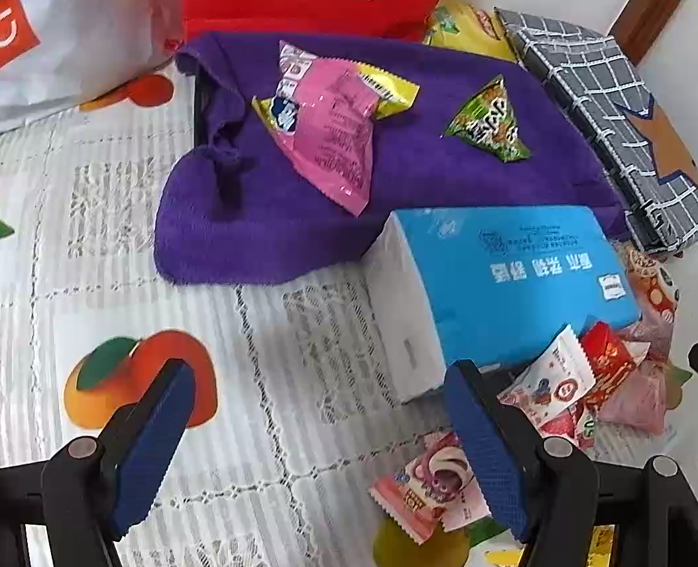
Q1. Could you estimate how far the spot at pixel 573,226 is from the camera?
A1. 0.221 metres

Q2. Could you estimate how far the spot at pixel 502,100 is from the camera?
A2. 0.281 metres

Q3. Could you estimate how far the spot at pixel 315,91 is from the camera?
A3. 0.225 metres

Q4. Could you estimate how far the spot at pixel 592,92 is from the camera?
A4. 0.408 metres

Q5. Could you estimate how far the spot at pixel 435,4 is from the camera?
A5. 0.303 metres

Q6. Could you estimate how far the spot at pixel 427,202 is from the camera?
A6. 0.277 metres

